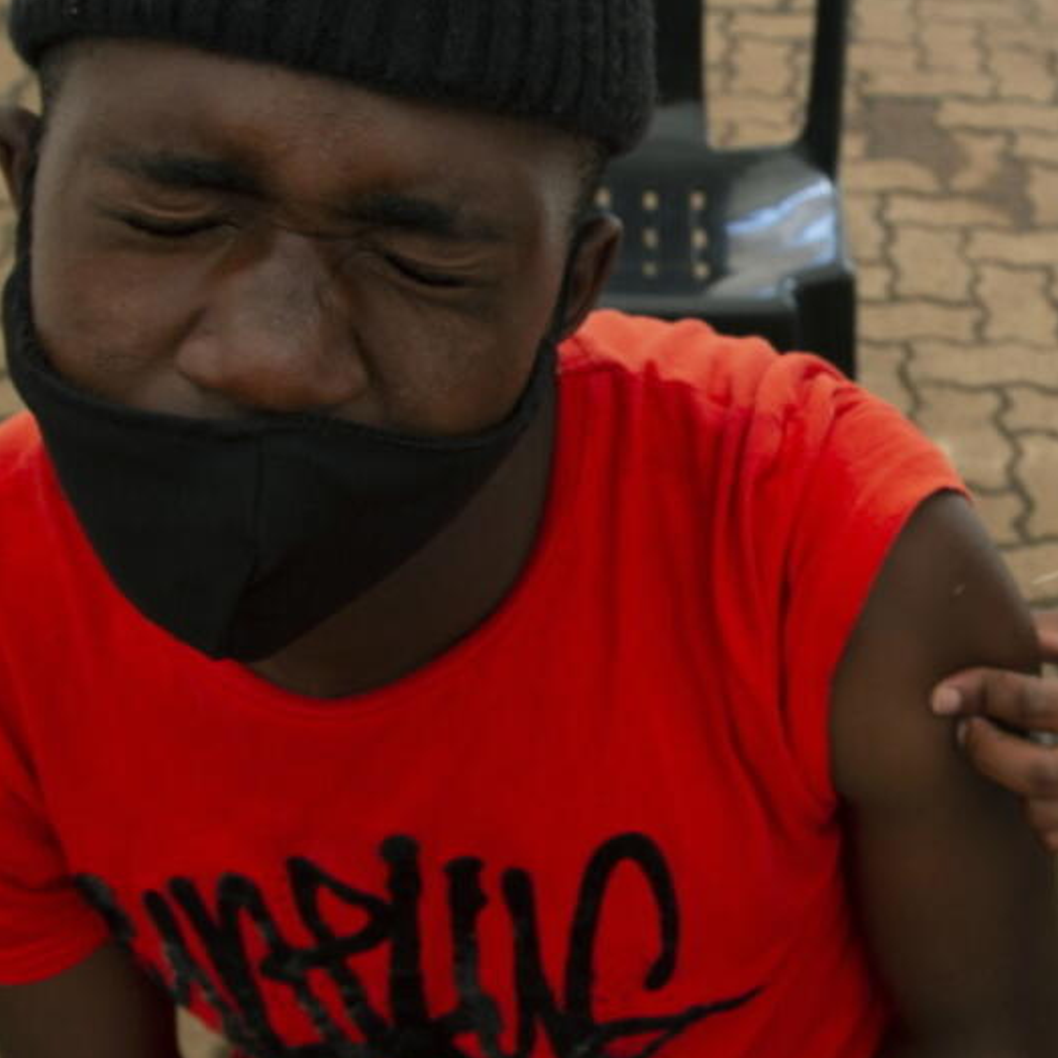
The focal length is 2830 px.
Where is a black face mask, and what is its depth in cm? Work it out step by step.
Position in the image: (249, 499)
Endpoints: (51, 465), (447, 519)
Size in pixels = √((447 - 51)² + (519 - 465)²) = 400 px
Real size ≈ 13.6 cm
Distance = focal length · real size / size in pixels = 2830 · 13.6 / 400 = 96.2 cm
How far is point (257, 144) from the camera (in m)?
0.929
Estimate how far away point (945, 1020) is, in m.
1.142
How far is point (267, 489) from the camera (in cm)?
95.1
